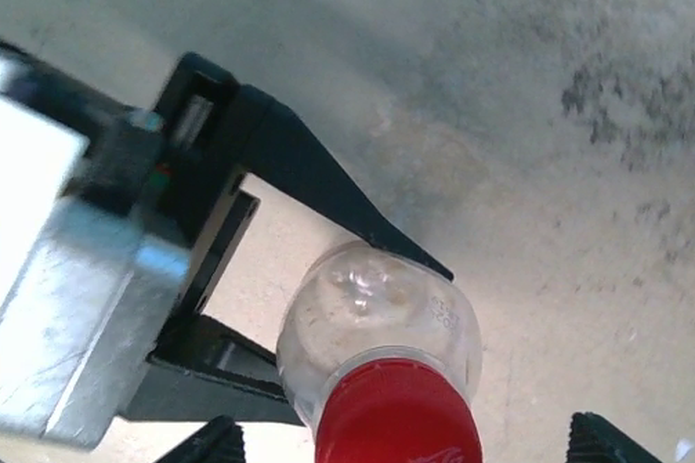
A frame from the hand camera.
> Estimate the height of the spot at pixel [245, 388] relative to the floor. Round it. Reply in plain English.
Relative to the floor, the height of the spot at pixel [245, 388] is 17 cm.
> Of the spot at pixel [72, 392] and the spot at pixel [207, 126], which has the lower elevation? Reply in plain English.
Of the spot at pixel [72, 392] and the spot at pixel [207, 126], the spot at pixel [207, 126] is lower.
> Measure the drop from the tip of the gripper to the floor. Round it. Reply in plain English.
The fingertips are 24 cm off the floor.
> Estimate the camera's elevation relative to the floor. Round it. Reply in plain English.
The lens's height over the floor is 34 cm.
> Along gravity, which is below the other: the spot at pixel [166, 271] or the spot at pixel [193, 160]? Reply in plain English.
The one that's lower is the spot at pixel [193, 160].
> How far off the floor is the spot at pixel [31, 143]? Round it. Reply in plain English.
Relative to the floor, the height of the spot at pixel [31, 143] is 25 cm.
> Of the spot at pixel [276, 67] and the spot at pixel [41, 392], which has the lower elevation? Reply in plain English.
The one that's lower is the spot at pixel [276, 67].
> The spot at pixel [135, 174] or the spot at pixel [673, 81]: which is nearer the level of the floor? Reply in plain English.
The one that's lower is the spot at pixel [673, 81].
